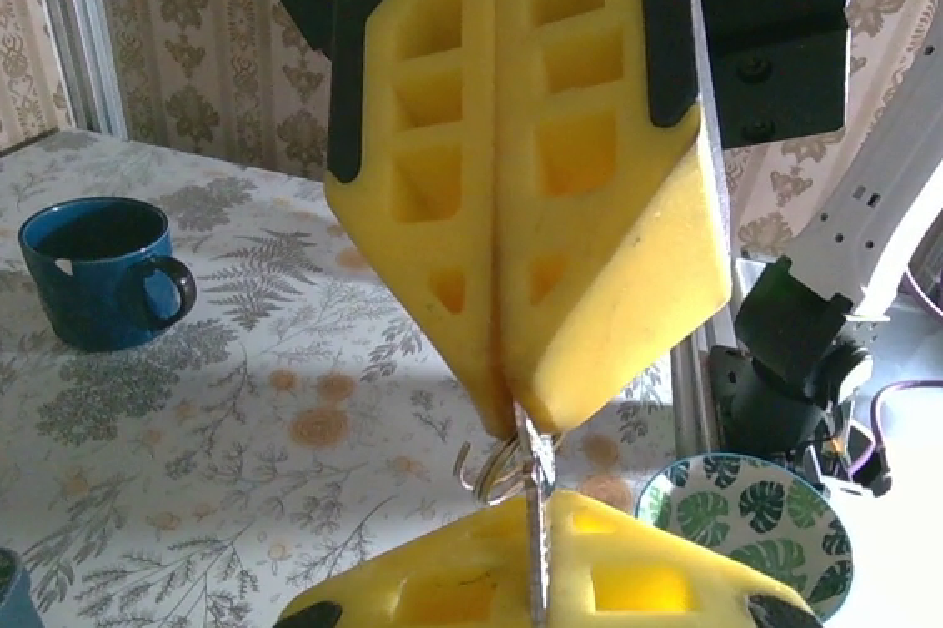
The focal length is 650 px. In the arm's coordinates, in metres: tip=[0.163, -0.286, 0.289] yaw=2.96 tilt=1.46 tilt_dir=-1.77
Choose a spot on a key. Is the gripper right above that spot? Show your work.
Key: pixel (535, 530)
Going straight down, the gripper lands at: (544, 526)
Offset right in the image ~ -0.004 m
Offset up in the image ~ -0.013 m
Image right, in the arm's axes = (cos(yaw), sin(yaw)) = (cos(2.96), sin(2.96)) = (-0.984, 0.181)
Image up, in the arm's axes = (-sin(yaw), cos(yaw)) = (-0.181, -0.984)
Move = offset right * image right + offset up * image up = -0.004 * (-0.984, 0.181) + (-0.013) * (-0.181, -0.984) = (0.006, 0.012) m
Goal = tip + move = (0.163, -0.286) + (0.006, 0.012) = (0.169, -0.274) m
Length of the move = sqrt(0.006**2 + 0.012**2) = 0.013 m
Lined up (within 0.02 m)? 0.013 < 0.02, so yes
